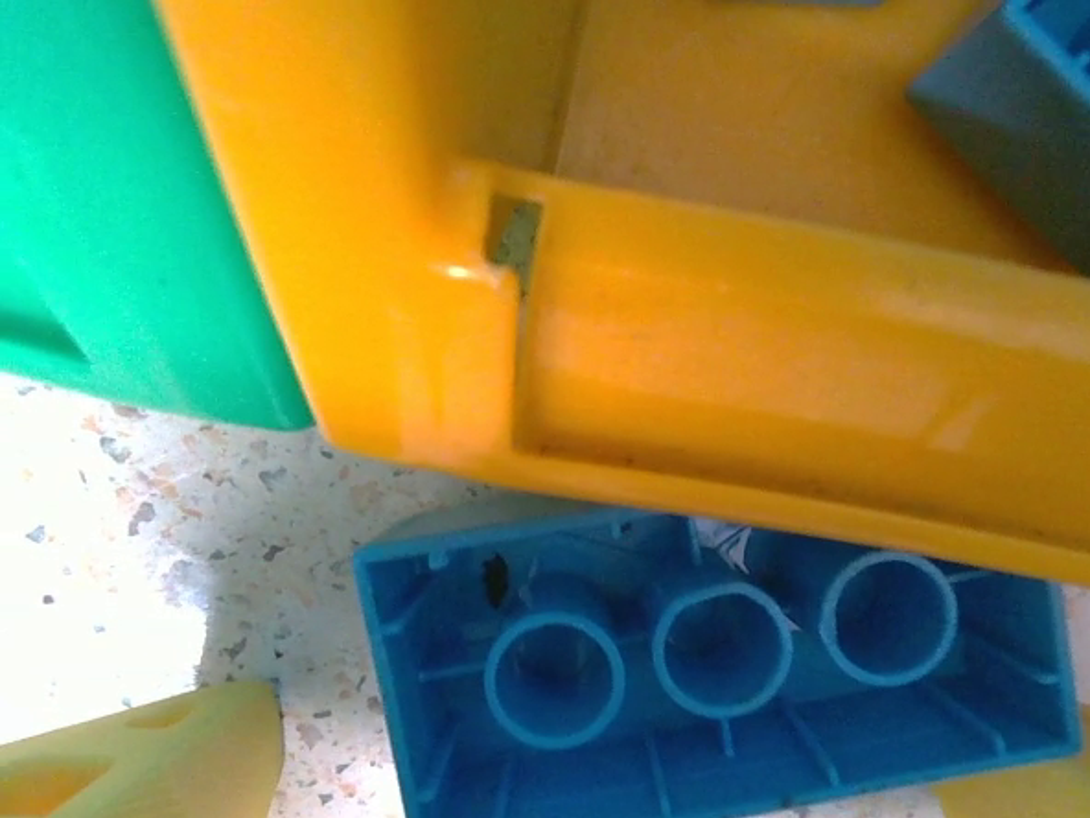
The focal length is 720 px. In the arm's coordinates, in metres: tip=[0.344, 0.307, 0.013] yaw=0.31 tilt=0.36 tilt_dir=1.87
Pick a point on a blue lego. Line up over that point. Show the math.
Blue lego: pixel (602, 677)
Going straight down, the gripper lands at: (602, 717)
Offset right in the image ≈ 0.000 m
Offset up in the image ≈ 0.013 m
Image right, in the arm's axes = (cos(yaw), sin(yaw)) = (cos(0.31), sin(0.31)) = (0.952, 0.305)
Image up, in the arm's axes = (-sin(yaw), cos(yaw)) = (-0.305, 0.952)
Move = offset right × image right + offset up × image up = 0.000 × (0.952, 0.305) + 0.013 × (-0.305, 0.952) = (-0.004, 0.012) m
Goal = tip + move = (0.344, 0.307) + (-0.004, 0.012) = (0.340, 0.319) m
Distance to move = √((-0.004)² + 0.012²) = 0.013 m
Lined up before the move (within 0.02 m)? 0.013 < 0.02, so yes
